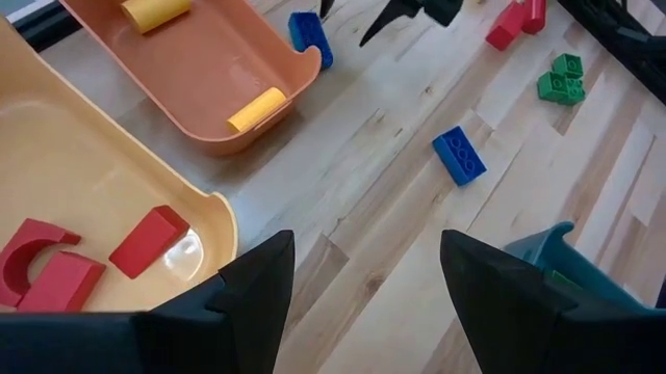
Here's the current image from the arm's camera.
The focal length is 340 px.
What's the depth to point <211, 290>?
=> 6.6 cm
Looking at this photo, what's the depth of point <278, 214>?
=> 34.1 cm
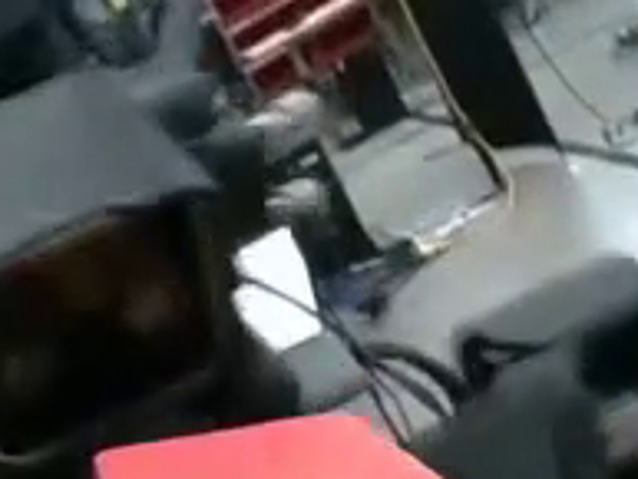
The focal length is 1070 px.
What's the depth to point <262, 450>?
=> 10.5 cm
Looking at this photo, what's the depth of point <233, 384>?
=> 18.1 cm
